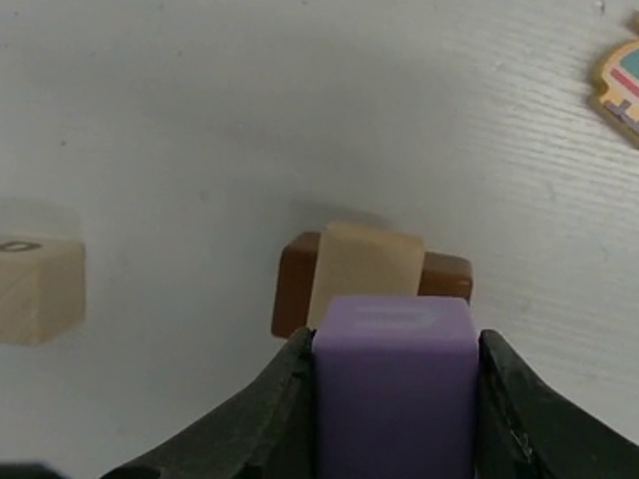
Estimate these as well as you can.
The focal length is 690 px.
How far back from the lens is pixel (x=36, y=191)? 0.259m
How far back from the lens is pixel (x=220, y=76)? 0.239m
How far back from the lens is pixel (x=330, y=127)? 0.235m
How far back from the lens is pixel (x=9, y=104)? 0.256m
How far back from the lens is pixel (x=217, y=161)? 0.244m
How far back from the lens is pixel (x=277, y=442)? 0.090m
